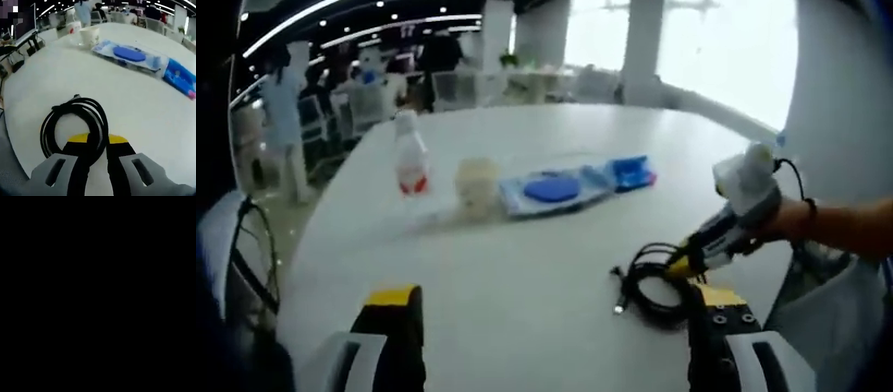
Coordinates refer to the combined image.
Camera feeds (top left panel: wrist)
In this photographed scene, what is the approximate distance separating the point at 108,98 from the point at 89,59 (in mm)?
148

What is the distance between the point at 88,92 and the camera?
6.73 inches

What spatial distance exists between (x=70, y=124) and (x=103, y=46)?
0.26 metres

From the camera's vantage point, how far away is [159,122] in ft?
0.40

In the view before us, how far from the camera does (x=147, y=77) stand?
0.593 ft

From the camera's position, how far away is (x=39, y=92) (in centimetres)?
18.7

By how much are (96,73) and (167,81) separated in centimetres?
18.6

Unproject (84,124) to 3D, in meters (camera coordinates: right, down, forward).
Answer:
(-0.021, 0.043, 0.135)

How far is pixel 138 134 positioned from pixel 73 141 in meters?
0.10

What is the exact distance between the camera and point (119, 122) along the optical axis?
13.1 cm

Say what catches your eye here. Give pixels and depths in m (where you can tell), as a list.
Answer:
- coiled black cable [75, 120]
- white table [47, 77]: 0.216 m

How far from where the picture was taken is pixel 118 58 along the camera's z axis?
0.696 feet

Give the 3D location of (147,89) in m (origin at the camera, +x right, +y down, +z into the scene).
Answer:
(0.104, -0.017, 0.161)

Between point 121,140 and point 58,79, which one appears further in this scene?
point 58,79

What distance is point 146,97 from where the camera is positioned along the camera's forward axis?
15.1 cm

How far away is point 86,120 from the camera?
0.452 feet

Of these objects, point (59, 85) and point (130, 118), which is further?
point (59, 85)

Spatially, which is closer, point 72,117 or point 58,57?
point 72,117
